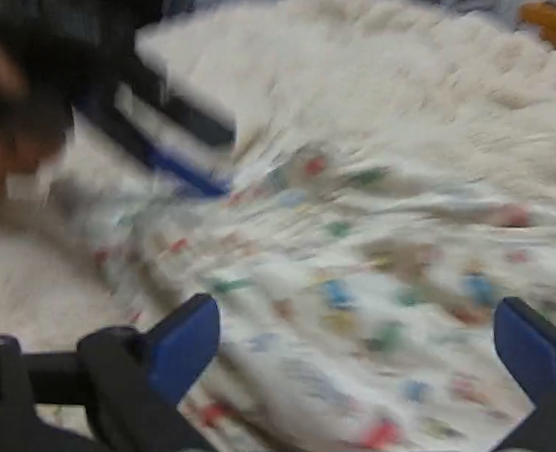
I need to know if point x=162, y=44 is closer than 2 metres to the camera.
Yes.
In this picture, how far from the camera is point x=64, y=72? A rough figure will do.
The distance from the camera to point x=64, y=72 comes out to 0.27 metres.
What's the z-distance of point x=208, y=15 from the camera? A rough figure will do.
The estimated depth of point x=208, y=15 from the camera is 1.24 metres.
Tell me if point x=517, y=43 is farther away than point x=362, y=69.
Yes.
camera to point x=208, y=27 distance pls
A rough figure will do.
Point x=208, y=27 lies at roughly 1.15 metres from the camera.
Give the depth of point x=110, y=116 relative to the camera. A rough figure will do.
Point x=110, y=116 appears at a camera distance of 0.29 metres.
